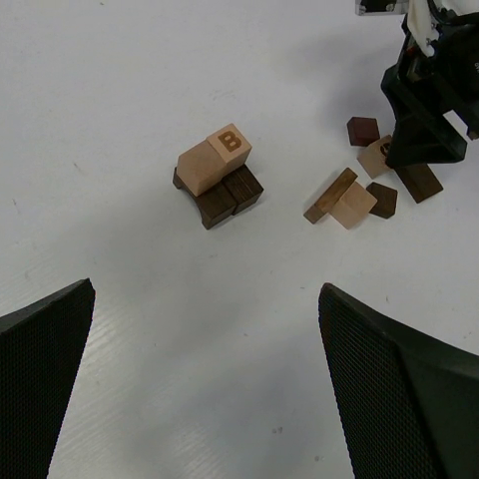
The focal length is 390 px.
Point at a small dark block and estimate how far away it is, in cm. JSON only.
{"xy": [383, 194], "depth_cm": 40.7}
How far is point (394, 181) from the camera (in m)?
0.431
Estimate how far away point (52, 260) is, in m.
0.341
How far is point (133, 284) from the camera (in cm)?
34.6
